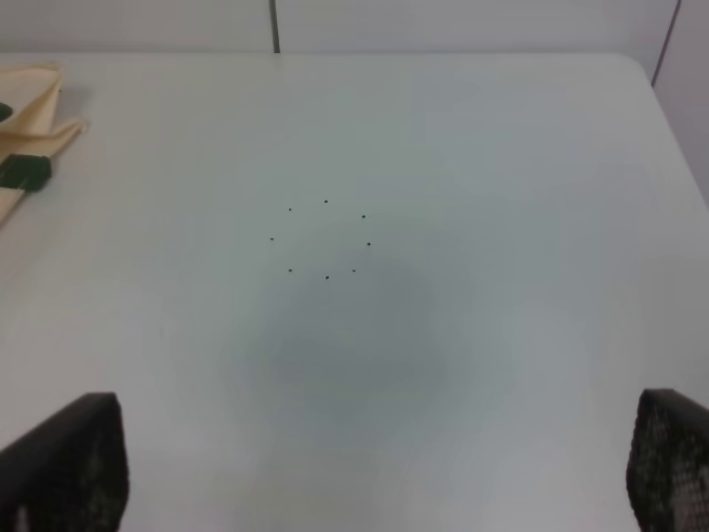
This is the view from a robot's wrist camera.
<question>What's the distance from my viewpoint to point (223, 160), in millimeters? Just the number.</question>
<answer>560</answer>
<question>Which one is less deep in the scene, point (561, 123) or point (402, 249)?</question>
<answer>point (402, 249)</answer>
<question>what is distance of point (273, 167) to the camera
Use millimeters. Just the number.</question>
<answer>555</answer>
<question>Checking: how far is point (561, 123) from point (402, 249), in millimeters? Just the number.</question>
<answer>217</answer>
